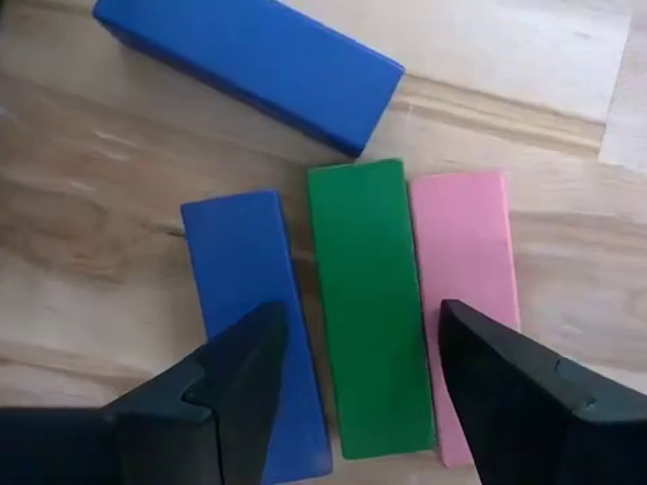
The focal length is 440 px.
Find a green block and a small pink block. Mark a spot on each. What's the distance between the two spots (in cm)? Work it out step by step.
Green block: at (357, 193), depth ≈ 10.3 cm
Small pink block: at (456, 200), depth ≈ 10.9 cm
Offset across the image ≈ 2.5 cm
Depth offset = 10.9 - 10.3 = 0.6 cm
Distance = √(offset across the image² + depth offset²) = √(2.5² + 0.6²) = 2.6 cm
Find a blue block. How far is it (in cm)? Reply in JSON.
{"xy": [256, 49], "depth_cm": 10.7}
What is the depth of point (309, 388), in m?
0.105
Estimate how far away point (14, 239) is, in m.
0.122
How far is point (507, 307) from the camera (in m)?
0.110
